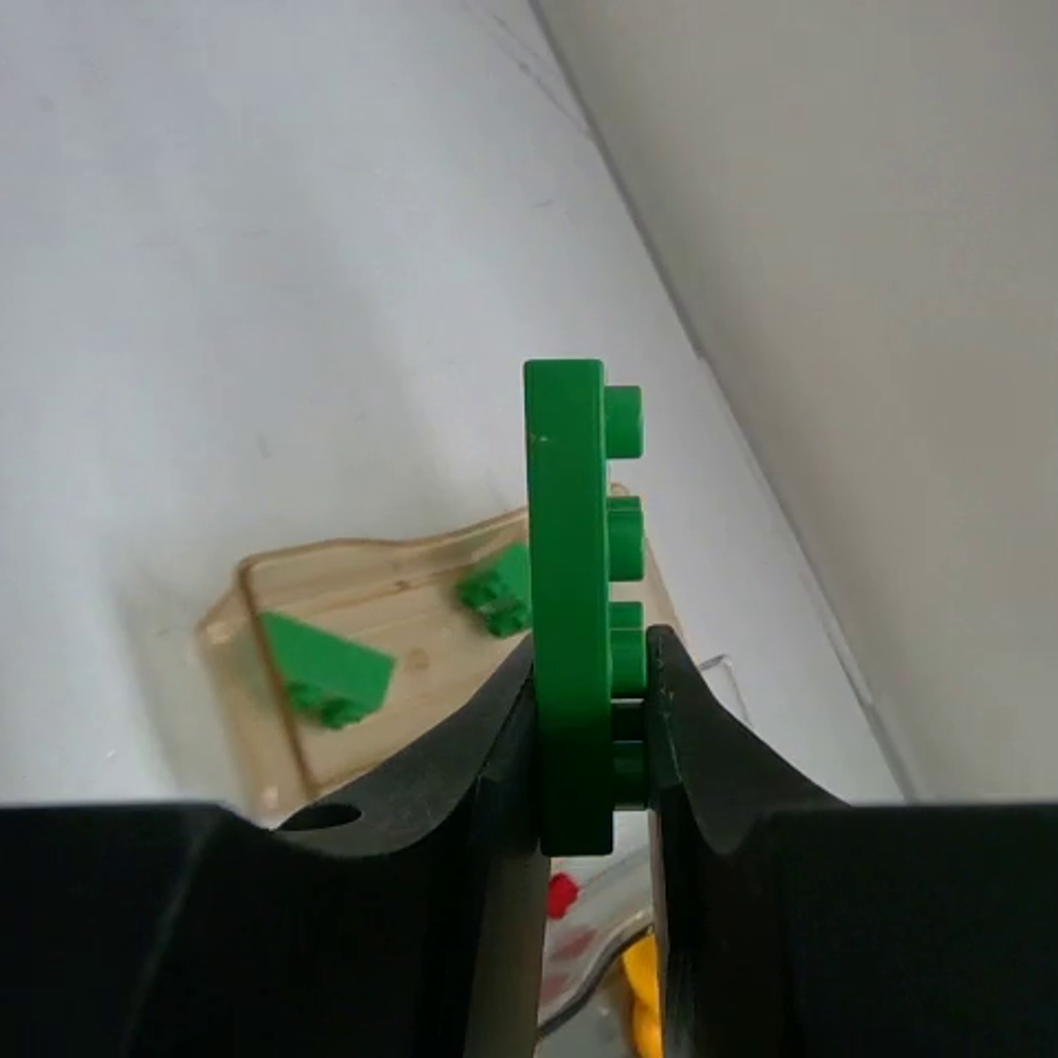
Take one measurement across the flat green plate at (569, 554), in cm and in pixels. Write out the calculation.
Actual size ≈ 6.3 cm
Edge pixels: (583, 359), (593, 855)
Apparent size = √((593 - 583)² + (855 - 359)²) = 496 px
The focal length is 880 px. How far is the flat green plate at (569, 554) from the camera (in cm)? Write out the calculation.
Depth = focal length · actual size / apparent size = 880 · 6.3 / 496 = 11.2 cm
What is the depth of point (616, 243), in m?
0.513
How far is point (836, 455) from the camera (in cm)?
51.2
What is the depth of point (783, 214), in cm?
48.4
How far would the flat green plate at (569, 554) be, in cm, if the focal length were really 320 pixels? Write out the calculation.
Depth = focal length · actual size / apparent size = 320 · 6.3 / 496 = 4.1 cm
